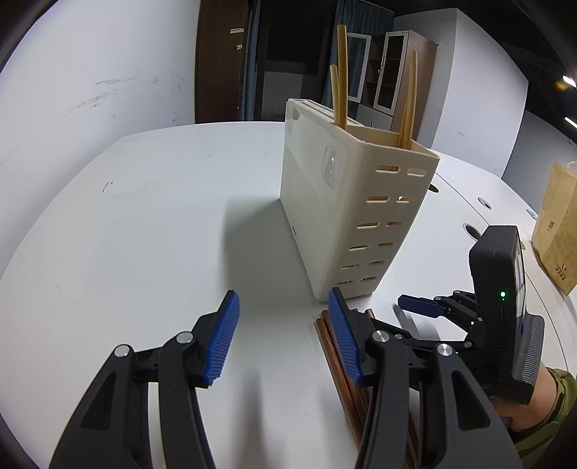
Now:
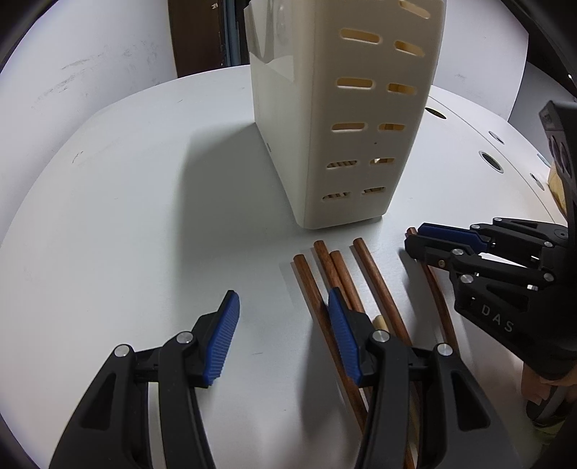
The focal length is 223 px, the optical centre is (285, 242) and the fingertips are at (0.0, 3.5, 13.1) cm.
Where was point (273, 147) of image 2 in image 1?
[299, 232]
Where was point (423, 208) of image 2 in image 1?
[404, 283]
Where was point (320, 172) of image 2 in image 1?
[338, 268]
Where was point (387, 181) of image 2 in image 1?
[378, 272]
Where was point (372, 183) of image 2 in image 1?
[368, 275]
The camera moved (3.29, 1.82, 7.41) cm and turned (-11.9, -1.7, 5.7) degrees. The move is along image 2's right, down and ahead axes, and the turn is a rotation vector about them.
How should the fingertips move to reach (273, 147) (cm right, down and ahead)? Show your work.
Match in image 1: (299, 232)
Lens distortion: too large to triangulate
Estimated depth ≈ 18.1 cm
Right of the camera ≈ -1.0 cm
Down from the camera ≈ -8.3 cm
From the fingertips = (right, down, depth) - fingertips = (-1.0, -8.3, 18.1) - (0.0, 3.5, 13.1) = (-1.0, -11.8, 5.0) cm
Between the fingers? no
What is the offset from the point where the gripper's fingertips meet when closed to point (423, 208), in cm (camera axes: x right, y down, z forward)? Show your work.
Match in image 1: (404, 283)
Lens distortion: too large to triangulate
Estimated depth ≈ 18.1 cm
Right of the camera ≈ 13.1 cm
Down from the camera ≈ -3.2 cm
From the fingertips = (right, down, depth) - fingertips = (13.1, -3.2, 18.1) - (0.0, 3.5, 13.1) = (13.1, -6.7, 5.0) cm
Between the fingers? no
